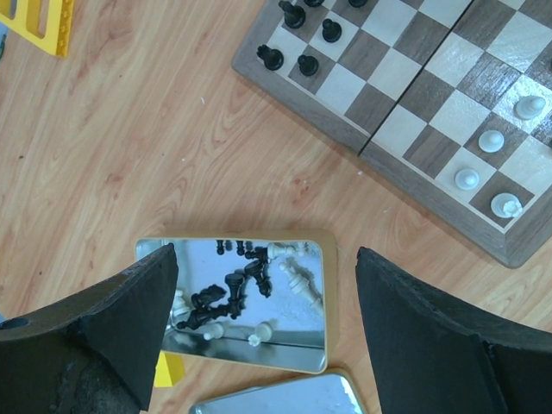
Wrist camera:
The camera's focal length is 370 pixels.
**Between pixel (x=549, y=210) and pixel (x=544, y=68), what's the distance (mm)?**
Just about 97 mm.

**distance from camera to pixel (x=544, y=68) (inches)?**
Close to 10.1 in.

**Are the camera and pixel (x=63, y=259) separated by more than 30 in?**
No.

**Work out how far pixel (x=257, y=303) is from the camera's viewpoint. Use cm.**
Looks like 37.6 cm.

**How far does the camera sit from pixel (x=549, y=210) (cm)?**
Roughly 26.2 cm from the viewpoint.

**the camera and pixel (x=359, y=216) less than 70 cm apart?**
Yes.

